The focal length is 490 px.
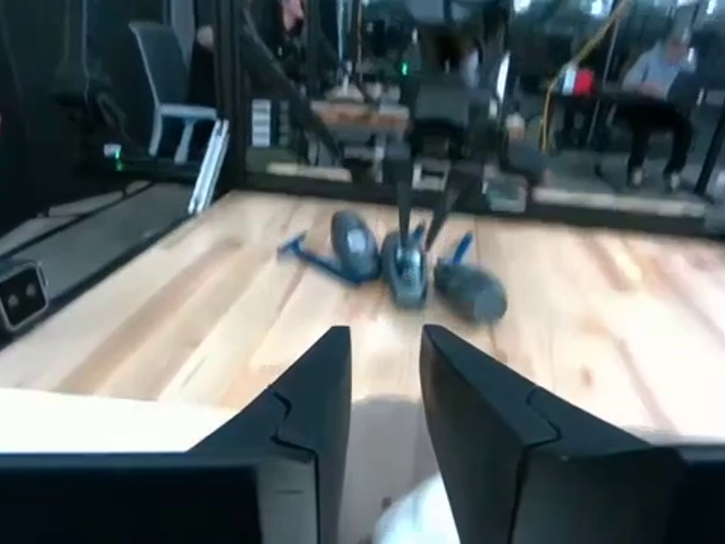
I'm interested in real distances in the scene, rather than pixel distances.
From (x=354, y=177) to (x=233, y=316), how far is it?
0.375 meters

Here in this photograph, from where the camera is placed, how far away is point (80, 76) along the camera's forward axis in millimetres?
716

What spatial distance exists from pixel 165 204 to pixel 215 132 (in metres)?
0.131

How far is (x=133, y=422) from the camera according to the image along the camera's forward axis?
197 mm

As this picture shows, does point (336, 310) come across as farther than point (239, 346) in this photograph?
Yes

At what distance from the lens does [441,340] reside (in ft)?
0.315

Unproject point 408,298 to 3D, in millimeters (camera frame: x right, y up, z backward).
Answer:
(42, -25, -461)

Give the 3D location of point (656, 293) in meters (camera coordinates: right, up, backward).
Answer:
(0.315, -0.023, -0.533)

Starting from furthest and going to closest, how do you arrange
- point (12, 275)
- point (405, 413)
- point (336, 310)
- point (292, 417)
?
point (336, 310), point (12, 275), point (405, 413), point (292, 417)

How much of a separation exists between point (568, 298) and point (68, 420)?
0.456 m

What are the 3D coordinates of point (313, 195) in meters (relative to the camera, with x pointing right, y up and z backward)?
(-0.077, 0.118, -0.758)

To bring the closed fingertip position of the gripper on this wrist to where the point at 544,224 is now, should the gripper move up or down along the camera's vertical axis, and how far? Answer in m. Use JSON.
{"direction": "up", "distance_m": 0.087}

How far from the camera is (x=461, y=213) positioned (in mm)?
726

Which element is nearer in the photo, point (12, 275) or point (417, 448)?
point (417, 448)

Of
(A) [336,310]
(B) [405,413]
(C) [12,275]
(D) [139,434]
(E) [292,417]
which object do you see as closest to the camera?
(E) [292,417]

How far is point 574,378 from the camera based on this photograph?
1.264 feet

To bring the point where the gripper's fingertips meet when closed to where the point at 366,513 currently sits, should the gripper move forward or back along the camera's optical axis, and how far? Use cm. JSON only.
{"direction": "forward", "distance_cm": 11.8}

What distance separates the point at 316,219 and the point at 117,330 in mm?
327

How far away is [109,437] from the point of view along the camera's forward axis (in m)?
0.192

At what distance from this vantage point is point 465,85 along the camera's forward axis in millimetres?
405

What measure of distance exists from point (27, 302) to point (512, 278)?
1.520 ft

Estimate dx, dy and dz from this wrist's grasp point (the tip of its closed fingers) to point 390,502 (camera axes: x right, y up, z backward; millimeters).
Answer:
(6, -90, -120)

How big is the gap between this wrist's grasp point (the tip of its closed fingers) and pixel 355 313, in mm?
346

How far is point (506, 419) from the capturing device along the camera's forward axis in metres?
0.065

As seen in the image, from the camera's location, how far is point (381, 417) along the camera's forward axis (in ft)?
0.724

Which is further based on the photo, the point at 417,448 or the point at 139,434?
the point at 417,448

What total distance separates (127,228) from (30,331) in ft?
0.785
